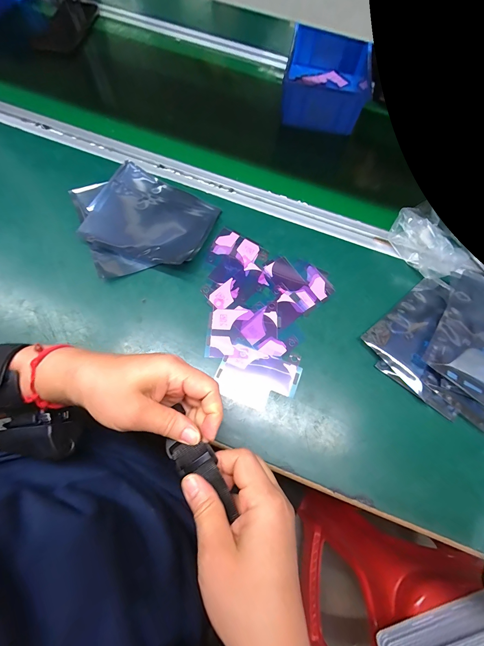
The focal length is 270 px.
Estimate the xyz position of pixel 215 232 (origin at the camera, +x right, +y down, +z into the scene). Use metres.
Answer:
(-0.035, -0.118, 0.347)

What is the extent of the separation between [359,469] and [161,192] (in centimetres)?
40.8

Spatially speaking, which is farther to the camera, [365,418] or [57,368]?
[365,418]

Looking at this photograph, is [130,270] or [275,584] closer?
[275,584]

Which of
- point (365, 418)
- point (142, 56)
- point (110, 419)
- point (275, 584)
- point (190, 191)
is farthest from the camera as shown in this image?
point (142, 56)

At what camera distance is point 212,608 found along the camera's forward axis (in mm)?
152

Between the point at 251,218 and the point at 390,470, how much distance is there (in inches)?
13.30

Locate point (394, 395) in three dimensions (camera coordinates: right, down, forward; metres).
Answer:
(0.167, 0.079, 0.292)

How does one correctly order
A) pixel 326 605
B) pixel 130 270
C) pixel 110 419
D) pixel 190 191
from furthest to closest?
1. pixel 326 605
2. pixel 190 191
3. pixel 130 270
4. pixel 110 419

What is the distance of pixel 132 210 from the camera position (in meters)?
0.34

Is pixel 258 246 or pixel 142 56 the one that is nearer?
pixel 258 246

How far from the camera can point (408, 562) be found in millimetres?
505

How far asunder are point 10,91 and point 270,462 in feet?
2.24

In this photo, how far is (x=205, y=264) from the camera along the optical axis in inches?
13.22

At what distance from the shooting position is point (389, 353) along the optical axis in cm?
30.0

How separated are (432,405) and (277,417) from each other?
168 millimetres

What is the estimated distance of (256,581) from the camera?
15.5 centimetres

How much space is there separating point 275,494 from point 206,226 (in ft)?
0.98

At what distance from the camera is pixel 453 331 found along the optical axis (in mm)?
298

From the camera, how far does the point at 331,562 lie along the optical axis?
86.4 centimetres

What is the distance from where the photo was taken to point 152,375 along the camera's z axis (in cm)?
20.2

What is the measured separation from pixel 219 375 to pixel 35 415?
165 mm

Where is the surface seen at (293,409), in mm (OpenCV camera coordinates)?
(55, 92, 283)
